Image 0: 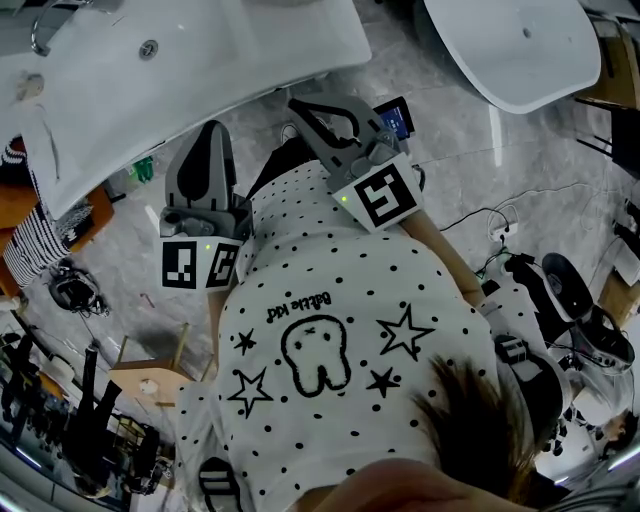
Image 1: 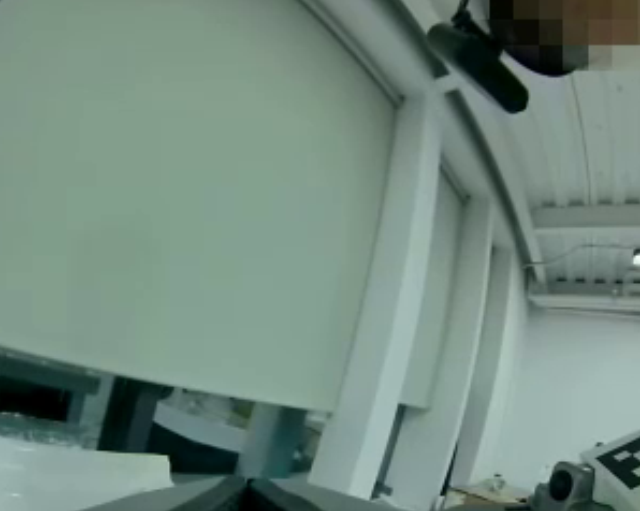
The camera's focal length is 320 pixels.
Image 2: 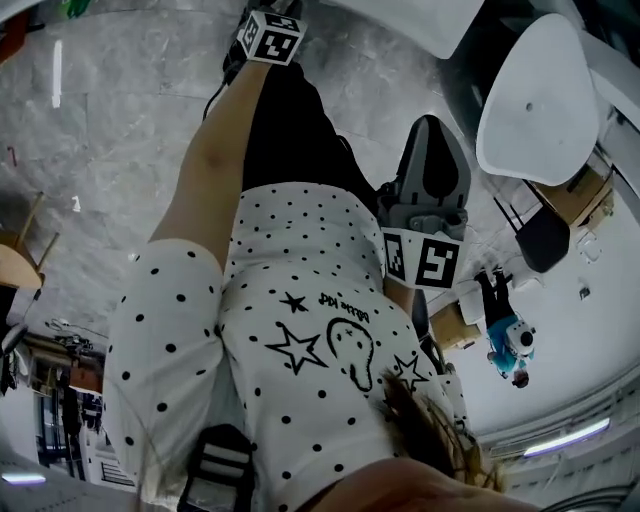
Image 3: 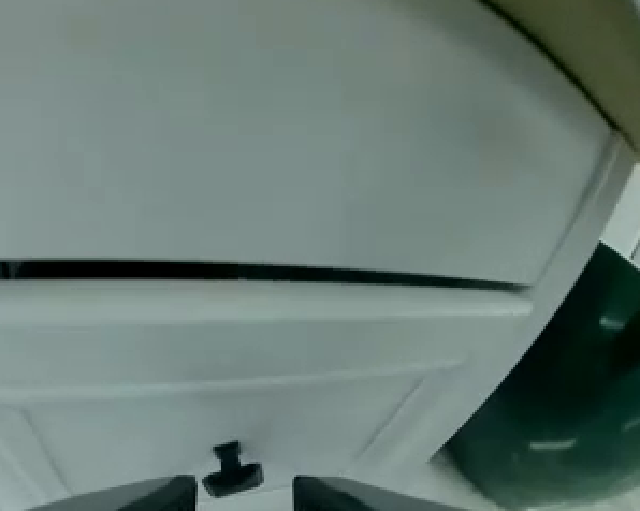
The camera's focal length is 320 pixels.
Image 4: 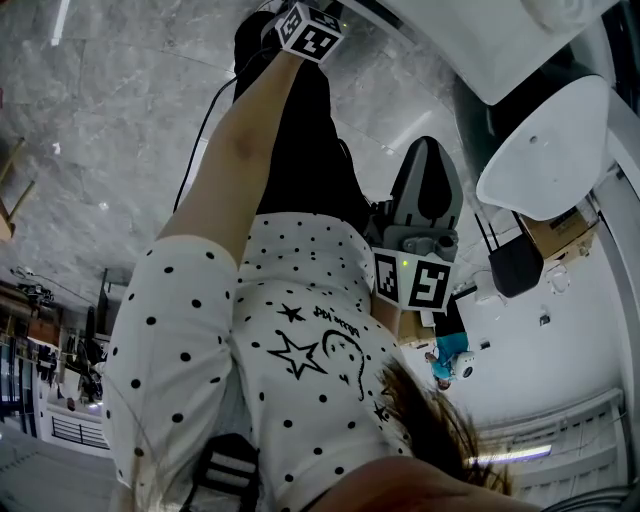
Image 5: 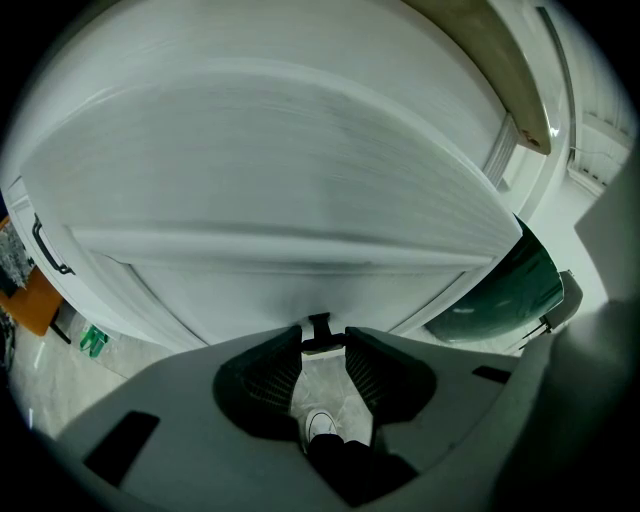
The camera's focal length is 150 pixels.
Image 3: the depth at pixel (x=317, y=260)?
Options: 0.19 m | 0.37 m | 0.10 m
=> 0.10 m
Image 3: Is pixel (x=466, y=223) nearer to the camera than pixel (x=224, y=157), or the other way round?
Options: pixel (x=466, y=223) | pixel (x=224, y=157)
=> pixel (x=224, y=157)
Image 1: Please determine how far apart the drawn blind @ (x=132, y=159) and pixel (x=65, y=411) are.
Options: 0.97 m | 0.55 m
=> 0.97 m
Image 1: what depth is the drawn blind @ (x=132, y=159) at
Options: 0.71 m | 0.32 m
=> 0.71 m
